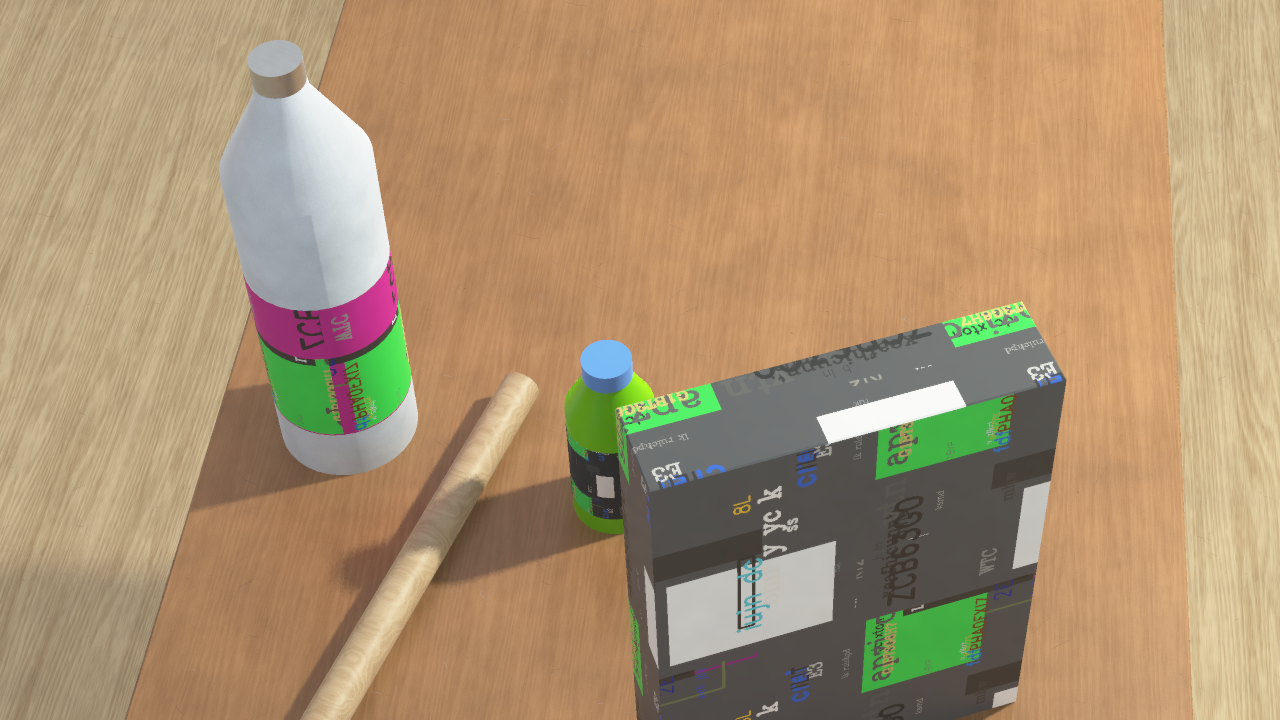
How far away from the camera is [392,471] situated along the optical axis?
1.466 meters

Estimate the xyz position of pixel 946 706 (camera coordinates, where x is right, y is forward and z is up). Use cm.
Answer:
(17.4, 131.7, -19.7)

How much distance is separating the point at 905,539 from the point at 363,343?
14.81 inches

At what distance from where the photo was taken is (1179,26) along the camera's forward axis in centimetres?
312.9

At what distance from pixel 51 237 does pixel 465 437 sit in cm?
160.9

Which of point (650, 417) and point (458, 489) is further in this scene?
point (458, 489)

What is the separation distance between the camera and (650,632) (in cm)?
119.3

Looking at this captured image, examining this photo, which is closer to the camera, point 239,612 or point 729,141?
point 239,612

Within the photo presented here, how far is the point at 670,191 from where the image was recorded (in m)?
1.620

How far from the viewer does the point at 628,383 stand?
1347 mm

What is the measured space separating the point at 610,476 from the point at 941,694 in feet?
0.772

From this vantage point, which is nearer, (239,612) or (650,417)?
(650,417)

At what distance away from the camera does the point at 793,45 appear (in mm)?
1715

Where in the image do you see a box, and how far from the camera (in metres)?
(843,528), 1.156 metres

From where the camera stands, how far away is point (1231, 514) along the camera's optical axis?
8.506 ft

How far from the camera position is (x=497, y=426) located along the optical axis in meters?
1.455

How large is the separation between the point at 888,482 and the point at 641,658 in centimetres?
19.3

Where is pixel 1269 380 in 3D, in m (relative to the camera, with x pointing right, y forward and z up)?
(0.738, 2.718, -0.024)
